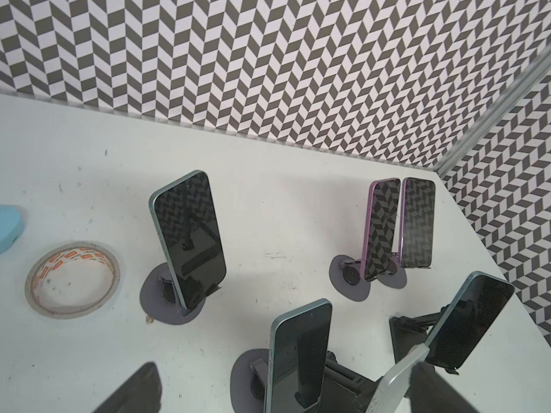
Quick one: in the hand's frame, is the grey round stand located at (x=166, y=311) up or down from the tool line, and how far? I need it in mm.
down 187 mm
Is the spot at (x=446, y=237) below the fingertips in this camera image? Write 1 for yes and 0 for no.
0
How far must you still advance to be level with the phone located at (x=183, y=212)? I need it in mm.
205 mm
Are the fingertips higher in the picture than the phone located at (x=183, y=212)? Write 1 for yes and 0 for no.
0
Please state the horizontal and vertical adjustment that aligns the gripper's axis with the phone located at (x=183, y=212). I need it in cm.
left 9.5 cm; down 4.5 cm
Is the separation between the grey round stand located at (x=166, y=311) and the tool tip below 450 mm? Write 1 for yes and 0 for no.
1
